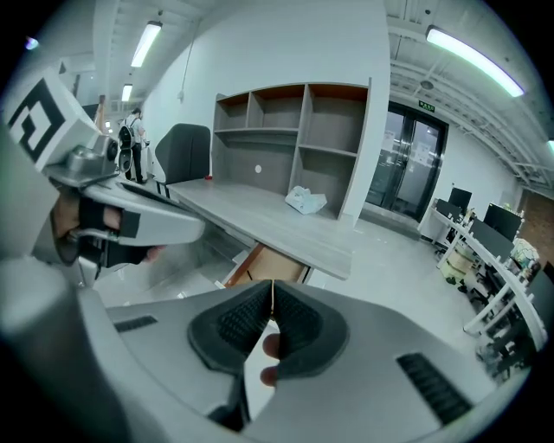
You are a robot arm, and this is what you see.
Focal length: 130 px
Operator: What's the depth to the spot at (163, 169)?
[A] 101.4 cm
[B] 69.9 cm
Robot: B
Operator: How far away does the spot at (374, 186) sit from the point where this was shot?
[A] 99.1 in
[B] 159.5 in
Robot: A
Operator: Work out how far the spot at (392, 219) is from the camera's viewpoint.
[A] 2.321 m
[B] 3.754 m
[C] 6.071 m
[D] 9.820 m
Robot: A
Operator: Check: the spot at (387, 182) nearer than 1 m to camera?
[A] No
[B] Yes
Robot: A
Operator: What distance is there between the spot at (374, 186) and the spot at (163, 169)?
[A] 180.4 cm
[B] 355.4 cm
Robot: B
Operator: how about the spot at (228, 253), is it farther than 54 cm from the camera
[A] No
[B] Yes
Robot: B
